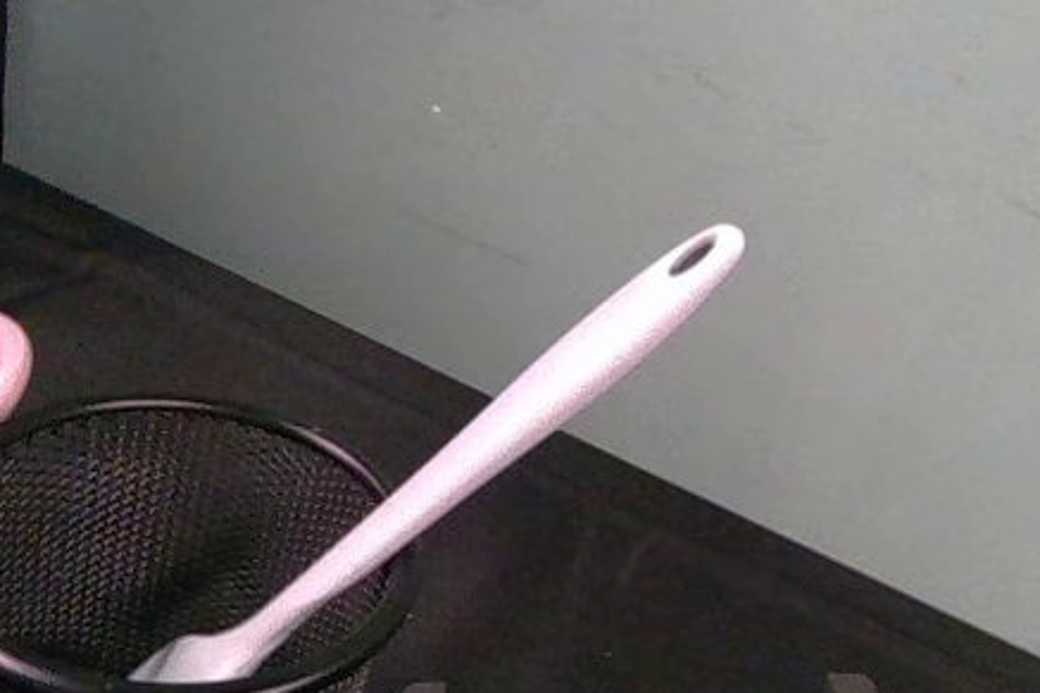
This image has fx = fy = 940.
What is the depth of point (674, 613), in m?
0.36
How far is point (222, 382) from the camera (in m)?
0.40
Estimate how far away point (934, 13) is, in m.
0.61
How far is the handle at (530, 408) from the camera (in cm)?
19.3
